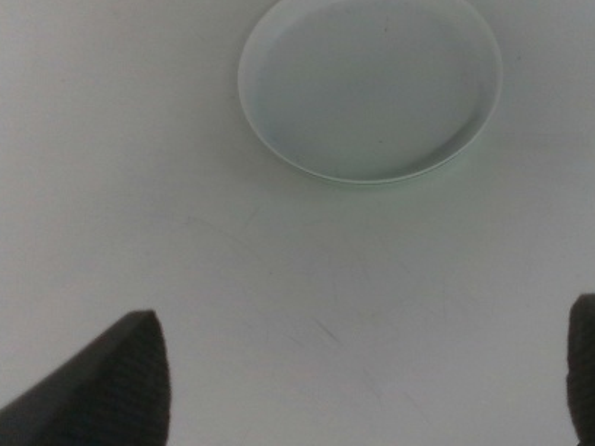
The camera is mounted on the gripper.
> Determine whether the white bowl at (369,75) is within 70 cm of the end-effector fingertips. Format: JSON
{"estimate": true}
